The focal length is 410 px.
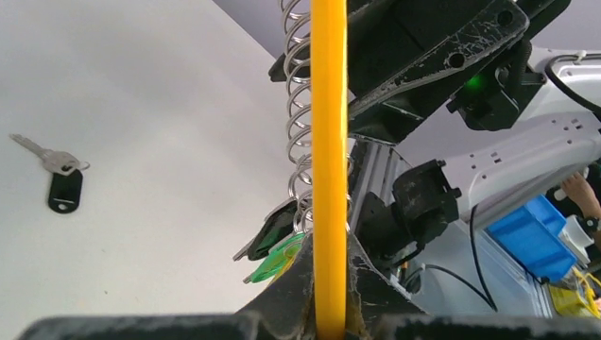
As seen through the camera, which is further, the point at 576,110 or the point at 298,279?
the point at 576,110

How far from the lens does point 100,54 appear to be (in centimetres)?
48.9

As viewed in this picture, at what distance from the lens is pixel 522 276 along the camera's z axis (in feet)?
2.967

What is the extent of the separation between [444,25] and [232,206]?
0.319 meters

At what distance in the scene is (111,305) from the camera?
323 mm

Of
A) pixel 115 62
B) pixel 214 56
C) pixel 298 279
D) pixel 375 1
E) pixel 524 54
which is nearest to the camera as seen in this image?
pixel 298 279

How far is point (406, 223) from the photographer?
0.521 m

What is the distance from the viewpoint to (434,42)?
21.6 centimetres

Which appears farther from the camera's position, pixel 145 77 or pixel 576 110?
pixel 145 77

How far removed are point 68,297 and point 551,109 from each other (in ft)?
1.458

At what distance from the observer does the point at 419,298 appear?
582mm

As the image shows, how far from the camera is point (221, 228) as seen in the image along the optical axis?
17.31 inches

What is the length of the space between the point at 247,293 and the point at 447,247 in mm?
472

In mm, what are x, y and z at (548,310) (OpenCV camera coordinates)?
(581, 328, 882)

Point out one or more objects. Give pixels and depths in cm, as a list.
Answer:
- silver blade (33, 147): 36.7 cm
- table (124, 68): 50.0 cm

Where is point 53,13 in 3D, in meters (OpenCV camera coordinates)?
(-0.270, -0.171, 0.483)

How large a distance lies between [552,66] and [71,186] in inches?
17.34

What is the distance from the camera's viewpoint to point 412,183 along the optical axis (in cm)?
51.8
